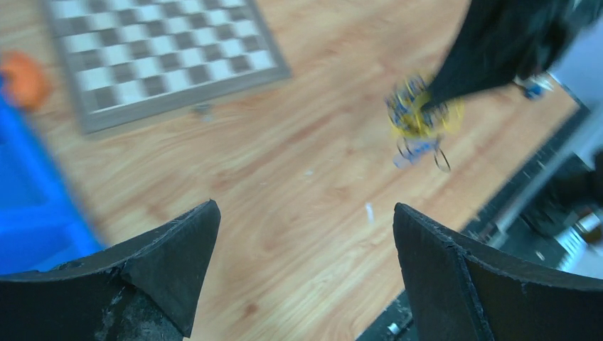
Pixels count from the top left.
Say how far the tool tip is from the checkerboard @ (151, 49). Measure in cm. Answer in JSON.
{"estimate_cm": 40.0}

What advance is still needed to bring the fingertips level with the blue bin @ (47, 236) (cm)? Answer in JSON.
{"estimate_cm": 5.9}

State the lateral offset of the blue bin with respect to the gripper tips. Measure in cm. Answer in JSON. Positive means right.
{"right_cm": -25.5}

